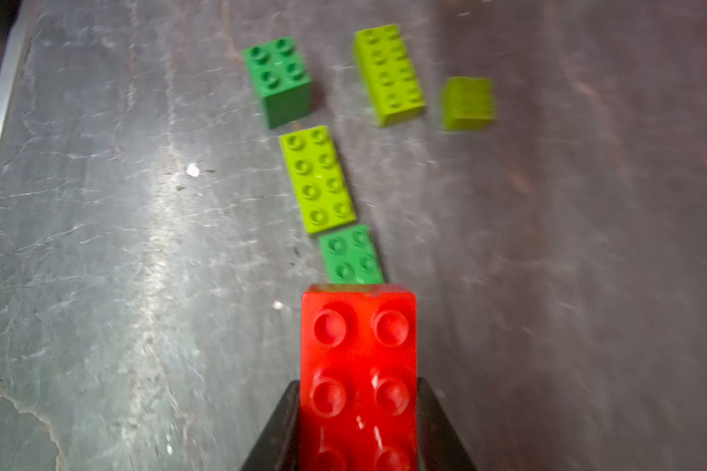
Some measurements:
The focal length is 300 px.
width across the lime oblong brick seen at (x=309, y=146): 3.3 centimetres
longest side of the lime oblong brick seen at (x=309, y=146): 6.4 centimetres
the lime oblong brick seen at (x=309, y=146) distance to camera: 20.2 centimetres
